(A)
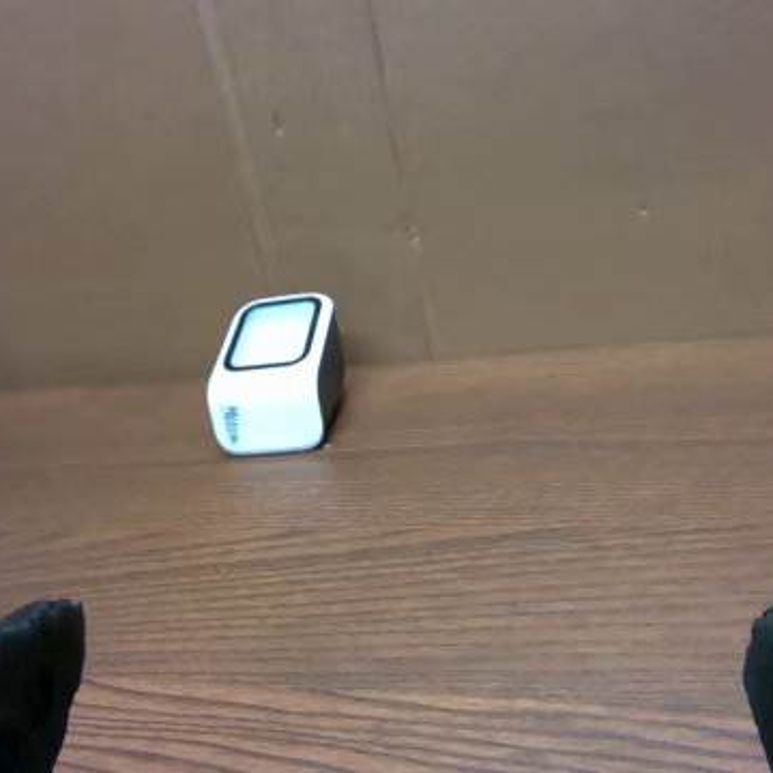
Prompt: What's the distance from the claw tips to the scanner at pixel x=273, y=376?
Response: 17.3 inches from the fingertips.

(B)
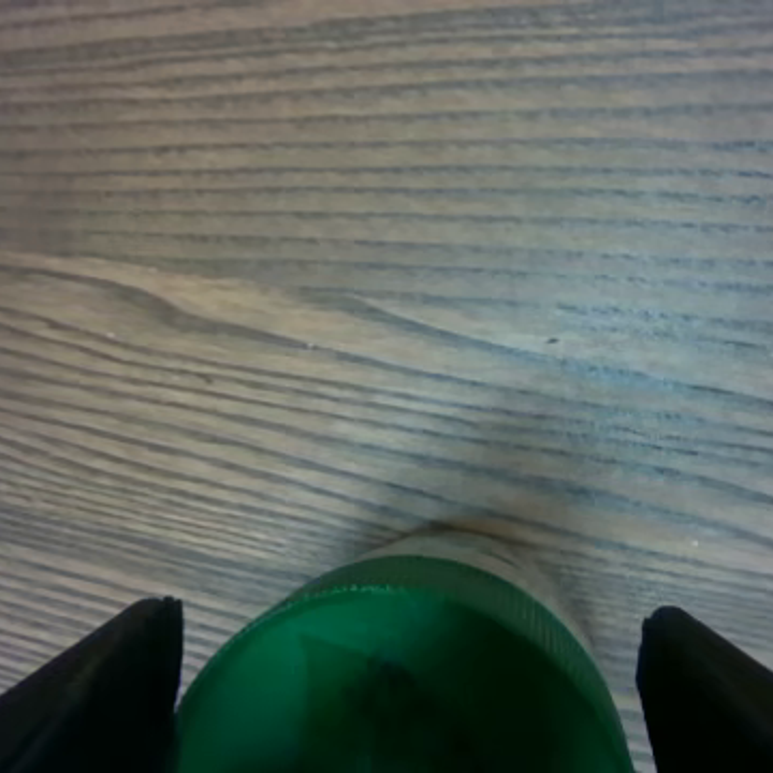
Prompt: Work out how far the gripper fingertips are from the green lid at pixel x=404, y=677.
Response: About 0.5 inches from the green lid at pixel x=404, y=677.

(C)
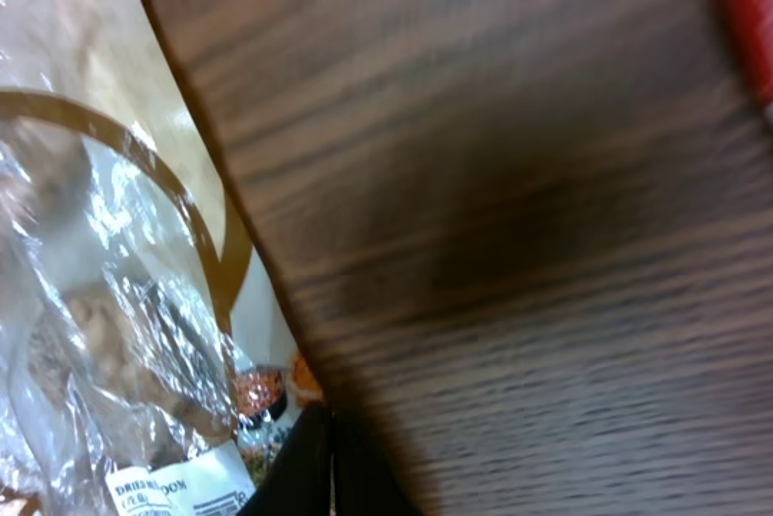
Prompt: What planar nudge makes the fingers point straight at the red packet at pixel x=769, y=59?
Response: Needs 2.9 inches to the right and 2.7 inches up to point at the red packet at pixel x=769, y=59.

